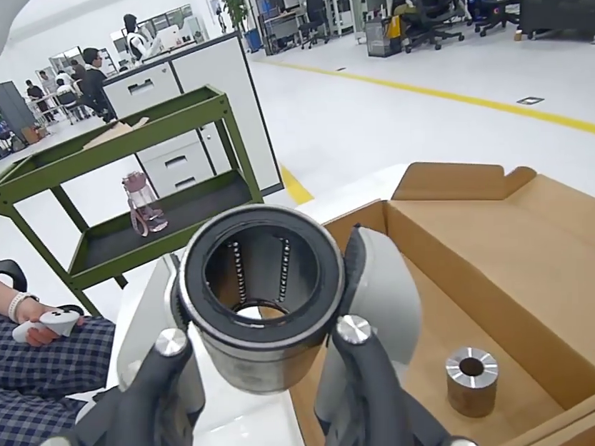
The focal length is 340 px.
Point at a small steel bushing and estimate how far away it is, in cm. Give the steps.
Location: (472, 380)
Endpoints: (446, 382), (497, 382)
Size in the image = 497 - 446 = 51 px
True size ≈ 3.7 cm
Distance from the camera = focal length · true size / size in the image = 340 · 3.7 / 51 = 24.7 cm
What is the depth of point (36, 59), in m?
5.251
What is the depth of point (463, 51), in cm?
320.8
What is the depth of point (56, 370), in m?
0.654
